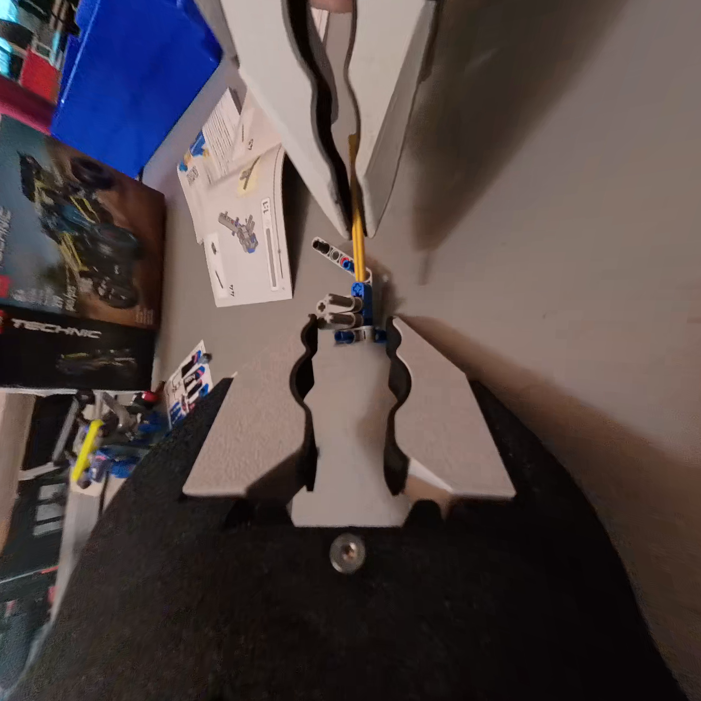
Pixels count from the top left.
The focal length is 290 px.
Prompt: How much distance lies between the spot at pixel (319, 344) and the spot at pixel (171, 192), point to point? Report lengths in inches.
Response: 13.8 in

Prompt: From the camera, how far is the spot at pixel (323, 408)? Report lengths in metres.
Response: 0.175 m

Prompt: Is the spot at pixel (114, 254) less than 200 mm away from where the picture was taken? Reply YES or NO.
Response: NO

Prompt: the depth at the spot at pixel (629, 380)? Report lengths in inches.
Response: 3.8 in

